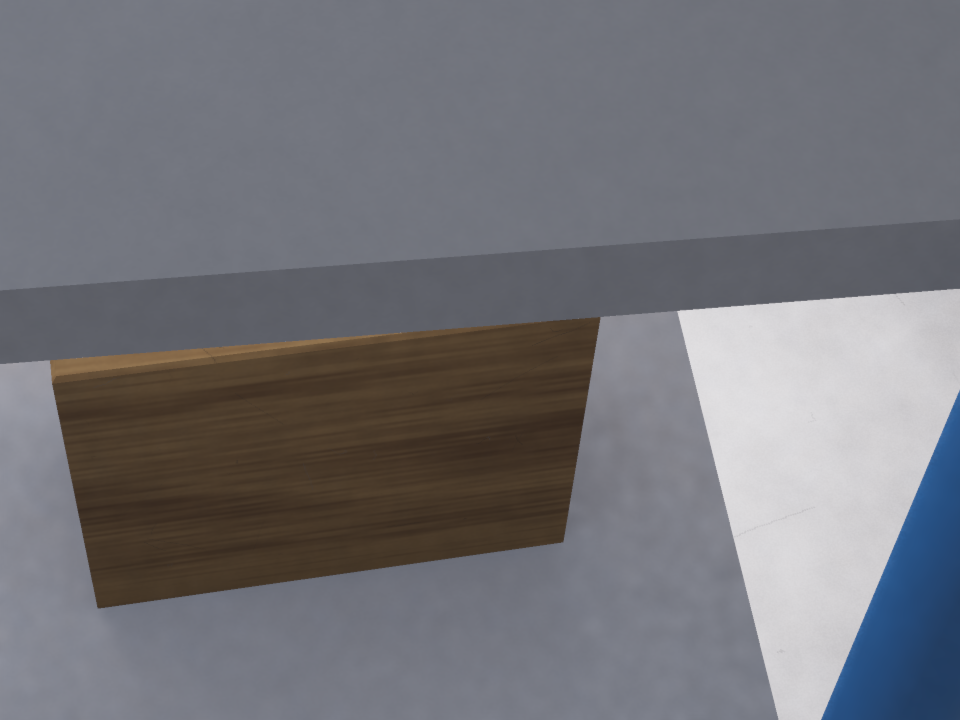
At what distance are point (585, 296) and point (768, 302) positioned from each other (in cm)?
2.1

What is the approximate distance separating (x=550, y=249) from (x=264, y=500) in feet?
0.546

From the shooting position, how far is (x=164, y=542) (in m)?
0.363

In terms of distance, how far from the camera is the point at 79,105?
211 mm

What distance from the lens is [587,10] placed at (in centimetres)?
22.3

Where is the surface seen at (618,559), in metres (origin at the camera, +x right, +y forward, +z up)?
(0.027, 0.391, -0.039)

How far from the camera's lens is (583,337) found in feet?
1.107

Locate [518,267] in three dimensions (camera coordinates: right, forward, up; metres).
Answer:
(0.004, 0.204, 0.009)

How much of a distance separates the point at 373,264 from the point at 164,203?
0.88 inches

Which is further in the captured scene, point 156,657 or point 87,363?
point 156,657

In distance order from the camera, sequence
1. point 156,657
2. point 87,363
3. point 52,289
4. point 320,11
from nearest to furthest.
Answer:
point 52,289, point 320,11, point 87,363, point 156,657

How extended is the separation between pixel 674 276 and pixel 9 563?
21.1 centimetres

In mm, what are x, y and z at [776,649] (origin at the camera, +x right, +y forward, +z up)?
(119, 803, -116)

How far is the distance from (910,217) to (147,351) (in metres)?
0.080

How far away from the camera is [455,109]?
8.40 inches

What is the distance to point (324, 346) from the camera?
326 mm

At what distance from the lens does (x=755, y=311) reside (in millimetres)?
905

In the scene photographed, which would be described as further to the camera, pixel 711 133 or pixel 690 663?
pixel 690 663

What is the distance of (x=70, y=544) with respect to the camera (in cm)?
38.6

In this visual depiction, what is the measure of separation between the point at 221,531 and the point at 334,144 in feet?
0.547

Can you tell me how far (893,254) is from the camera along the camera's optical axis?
211 mm

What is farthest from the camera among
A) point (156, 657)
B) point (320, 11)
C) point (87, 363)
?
point (156, 657)

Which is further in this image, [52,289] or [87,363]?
[87,363]
